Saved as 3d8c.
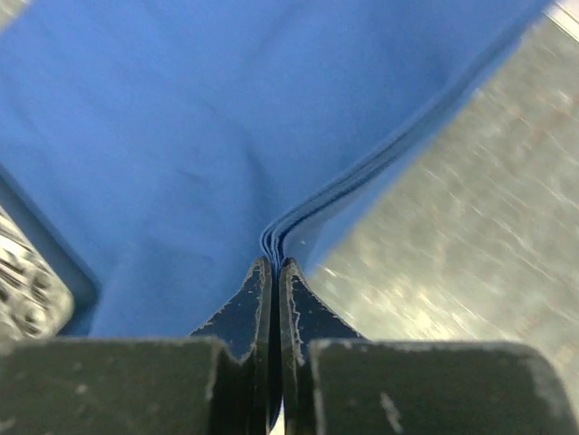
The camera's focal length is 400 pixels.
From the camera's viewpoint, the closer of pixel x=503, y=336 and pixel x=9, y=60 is pixel x=503, y=336.
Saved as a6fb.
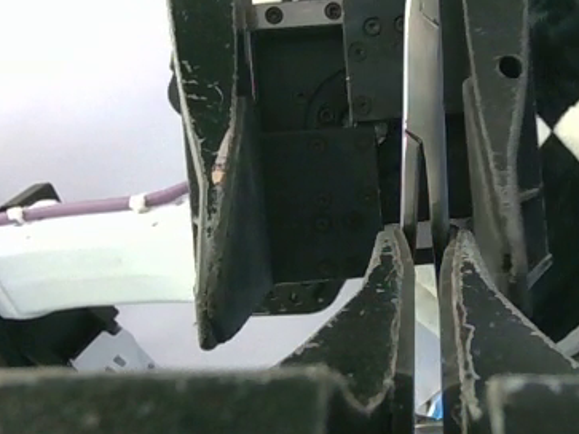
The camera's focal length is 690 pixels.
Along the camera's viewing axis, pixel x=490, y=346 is 8 cm out.
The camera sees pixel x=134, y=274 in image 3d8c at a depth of 28 cm.
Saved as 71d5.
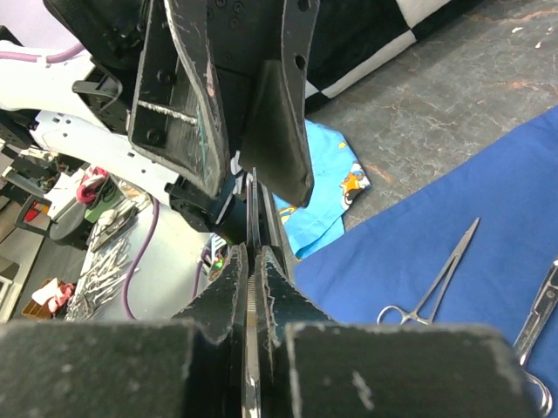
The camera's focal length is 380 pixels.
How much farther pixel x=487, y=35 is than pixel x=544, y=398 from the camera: 23 cm.
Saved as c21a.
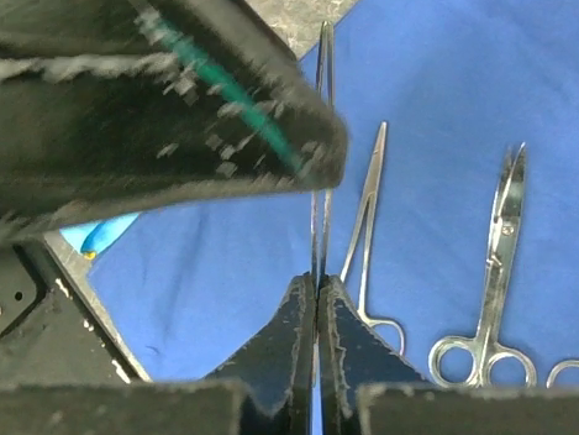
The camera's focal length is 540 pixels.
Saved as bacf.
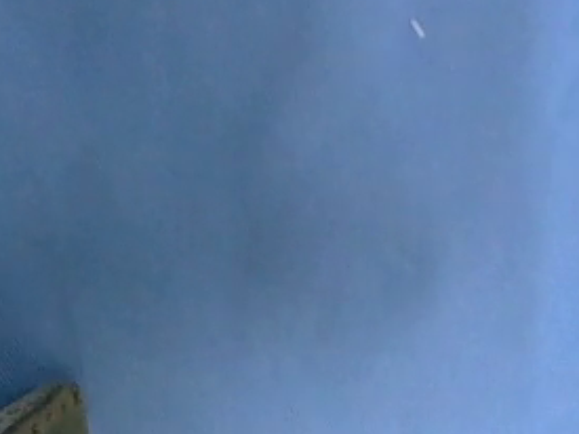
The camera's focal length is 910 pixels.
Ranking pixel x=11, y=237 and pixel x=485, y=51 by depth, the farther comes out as pixel x=485, y=51.
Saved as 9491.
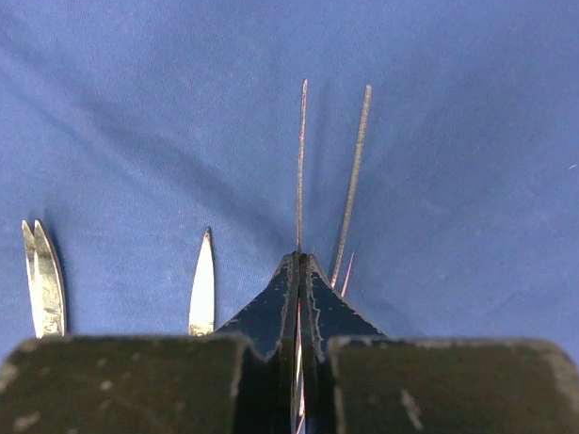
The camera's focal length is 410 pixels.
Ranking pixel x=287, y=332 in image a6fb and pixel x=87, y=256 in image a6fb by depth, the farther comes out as pixel x=287, y=332 in image a6fb.
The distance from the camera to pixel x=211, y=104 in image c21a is 8 cm.
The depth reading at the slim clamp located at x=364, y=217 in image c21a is 30 cm.
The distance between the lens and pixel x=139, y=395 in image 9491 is 3 cm.
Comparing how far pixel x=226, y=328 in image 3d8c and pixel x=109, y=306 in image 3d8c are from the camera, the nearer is pixel x=226, y=328 in image 3d8c.
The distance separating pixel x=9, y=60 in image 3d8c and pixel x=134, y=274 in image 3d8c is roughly 20 cm.
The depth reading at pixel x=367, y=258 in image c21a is 30 cm.
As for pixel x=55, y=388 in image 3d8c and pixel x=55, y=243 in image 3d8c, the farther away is pixel x=55, y=243 in image 3d8c.
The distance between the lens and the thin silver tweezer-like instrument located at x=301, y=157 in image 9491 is 15 cm.
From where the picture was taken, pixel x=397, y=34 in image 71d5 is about 53 cm away.
